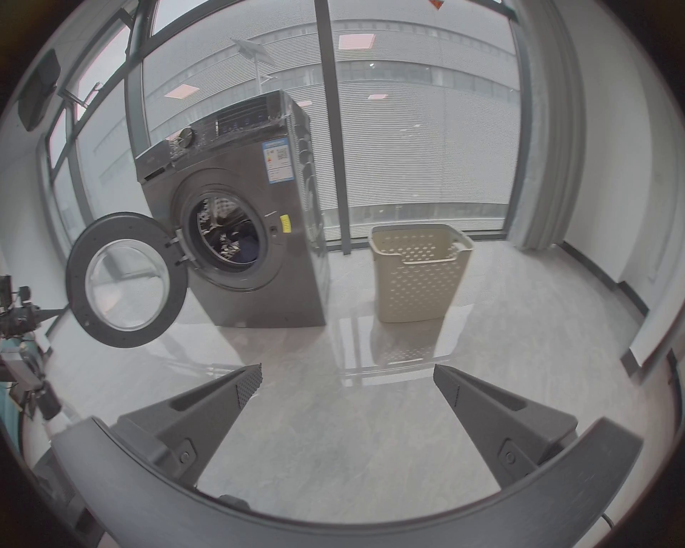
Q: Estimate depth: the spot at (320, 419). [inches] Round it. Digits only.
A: 19
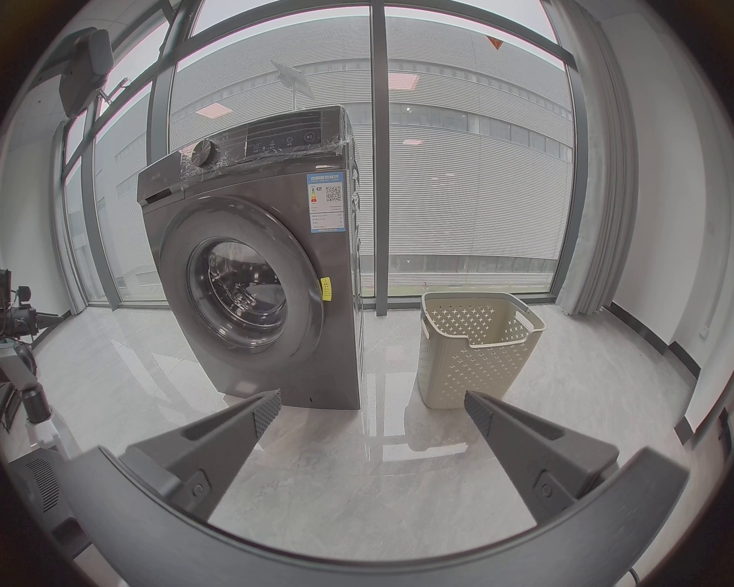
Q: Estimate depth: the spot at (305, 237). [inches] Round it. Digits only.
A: 15
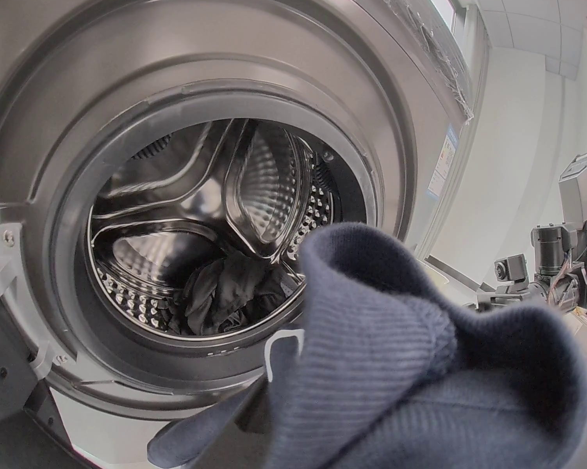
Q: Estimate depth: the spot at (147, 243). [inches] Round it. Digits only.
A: 14
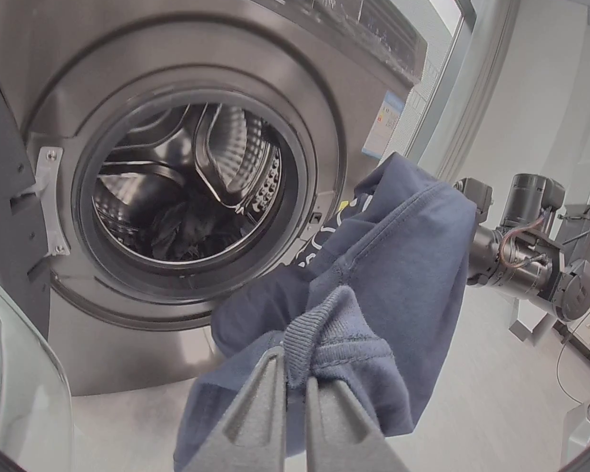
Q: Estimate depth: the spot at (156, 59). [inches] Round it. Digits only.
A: 7
